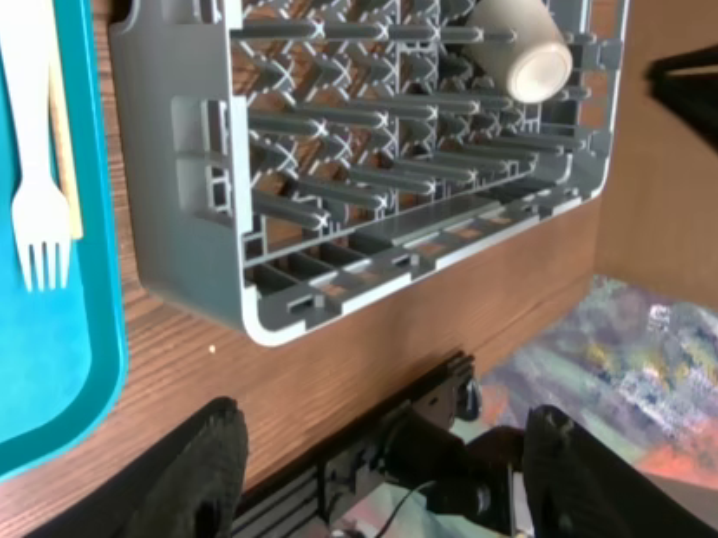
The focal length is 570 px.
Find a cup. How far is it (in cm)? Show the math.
Position in the image: (529, 63)
Endpoints: (483, 67), (554, 25)
Apparent size = √((554 − 483)² + (67 − 25)²) = 82 px
Physical size ≈ 6.7 cm
Distance = focal length × physical size ÷ apparent size = 570 × 6.7 ÷ 82 = 46.6 cm
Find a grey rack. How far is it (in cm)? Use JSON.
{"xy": [337, 158], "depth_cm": 43.0}
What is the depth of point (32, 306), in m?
0.30
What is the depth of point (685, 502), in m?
0.36
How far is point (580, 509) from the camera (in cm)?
7.1
